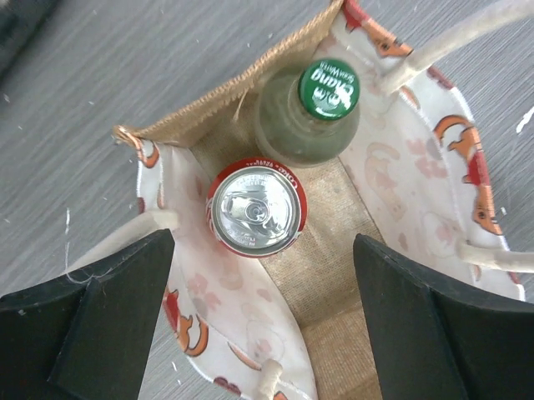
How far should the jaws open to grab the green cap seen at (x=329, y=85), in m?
0.026 metres
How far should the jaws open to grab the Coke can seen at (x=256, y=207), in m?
0.060 metres
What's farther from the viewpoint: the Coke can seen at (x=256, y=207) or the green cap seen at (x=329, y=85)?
the Coke can
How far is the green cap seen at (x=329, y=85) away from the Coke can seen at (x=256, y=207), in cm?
8.5 centimetres
